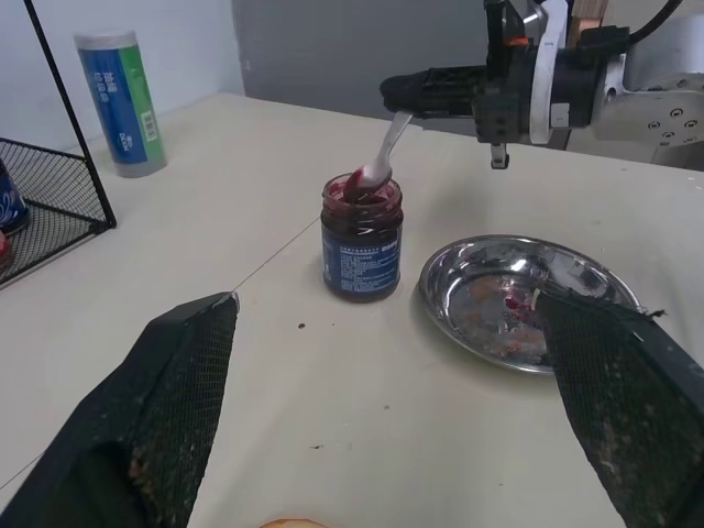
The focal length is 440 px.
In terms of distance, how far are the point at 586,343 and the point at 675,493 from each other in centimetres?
2.7

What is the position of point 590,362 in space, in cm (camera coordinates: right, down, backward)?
(4.4, 1.7, -7.9)

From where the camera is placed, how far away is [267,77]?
821mm

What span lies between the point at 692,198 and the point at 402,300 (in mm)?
352

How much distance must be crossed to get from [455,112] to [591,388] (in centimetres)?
25.0

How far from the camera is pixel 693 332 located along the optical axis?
29.1cm

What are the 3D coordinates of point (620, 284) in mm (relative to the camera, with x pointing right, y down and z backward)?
(181, 10, -287)

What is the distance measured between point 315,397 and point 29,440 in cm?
15.6

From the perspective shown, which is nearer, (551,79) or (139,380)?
(139,380)

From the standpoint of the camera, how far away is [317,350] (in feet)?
0.926

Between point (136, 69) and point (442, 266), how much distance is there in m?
0.382

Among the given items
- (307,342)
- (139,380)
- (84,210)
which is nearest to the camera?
(139,380)

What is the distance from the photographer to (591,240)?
0.378 metres

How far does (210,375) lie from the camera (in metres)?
0.082

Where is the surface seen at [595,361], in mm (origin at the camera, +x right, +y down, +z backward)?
(44, 17, -78)

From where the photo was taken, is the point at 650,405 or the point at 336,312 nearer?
the point at 650,405

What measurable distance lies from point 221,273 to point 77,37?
29.0 centimetres

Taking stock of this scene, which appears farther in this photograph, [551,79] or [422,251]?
[422,251]

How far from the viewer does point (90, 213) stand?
0.430 metres

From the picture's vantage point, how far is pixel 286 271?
35.2 centimetres

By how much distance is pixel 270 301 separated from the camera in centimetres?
32.1

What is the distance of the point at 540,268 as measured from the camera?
322 millimetres

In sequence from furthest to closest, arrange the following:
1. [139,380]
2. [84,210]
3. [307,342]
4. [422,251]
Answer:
[84,210], [422,251], [307,342], [139,380]
